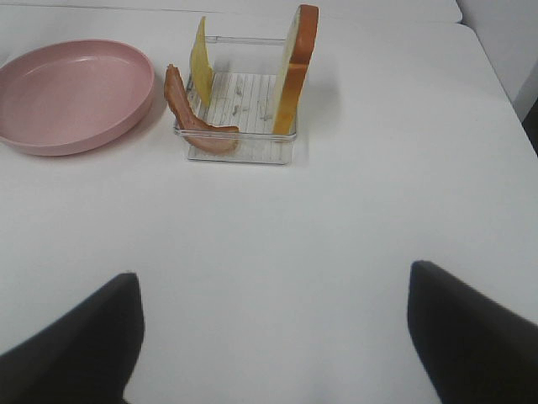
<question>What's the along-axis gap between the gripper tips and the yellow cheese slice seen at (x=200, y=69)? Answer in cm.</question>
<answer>44.2 centimetres from the fingertips.</answer>
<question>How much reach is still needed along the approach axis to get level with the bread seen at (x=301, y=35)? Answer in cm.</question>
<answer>About 34.5 centimetres.</answer>
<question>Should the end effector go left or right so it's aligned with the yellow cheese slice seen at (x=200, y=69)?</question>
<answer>Easy: left.</answer>
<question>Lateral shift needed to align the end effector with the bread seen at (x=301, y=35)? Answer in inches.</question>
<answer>About 1.6 inches right.</answer>
